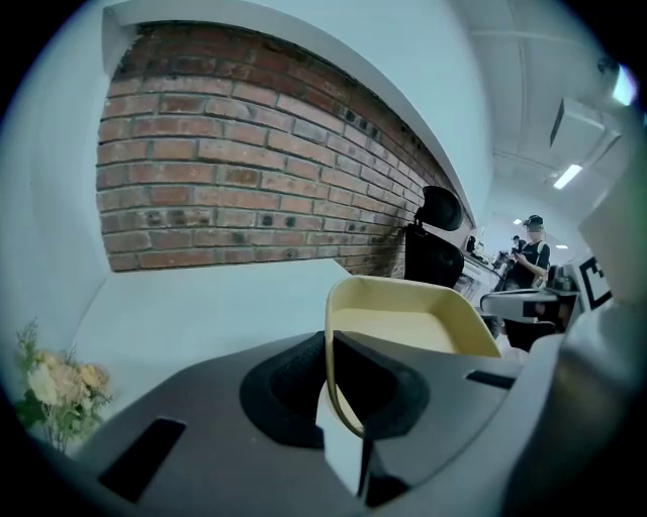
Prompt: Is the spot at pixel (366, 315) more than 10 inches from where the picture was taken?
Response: nope

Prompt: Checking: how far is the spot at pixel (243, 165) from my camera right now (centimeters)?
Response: 34.5

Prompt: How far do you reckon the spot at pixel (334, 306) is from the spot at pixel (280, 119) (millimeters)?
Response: 493

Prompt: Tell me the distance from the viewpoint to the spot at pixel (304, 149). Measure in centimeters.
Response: 41.1

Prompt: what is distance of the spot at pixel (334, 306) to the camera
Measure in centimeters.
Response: 13.5

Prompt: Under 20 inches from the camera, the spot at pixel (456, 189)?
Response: nope

